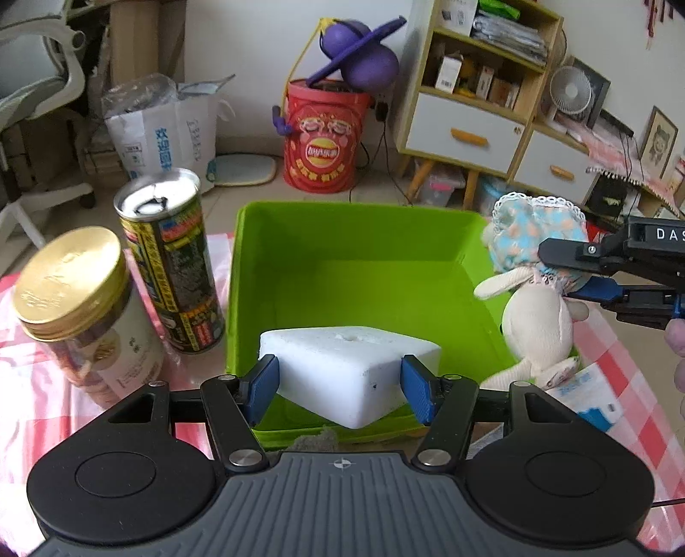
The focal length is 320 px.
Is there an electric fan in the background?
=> Yes, there is a fan in the background.
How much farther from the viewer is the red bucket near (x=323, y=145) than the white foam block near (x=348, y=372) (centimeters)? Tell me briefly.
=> Close to 76.7 centimetres.
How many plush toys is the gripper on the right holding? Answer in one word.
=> One
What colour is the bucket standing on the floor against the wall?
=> The bucket is red.
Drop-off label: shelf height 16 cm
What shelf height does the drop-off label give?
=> 16 cm
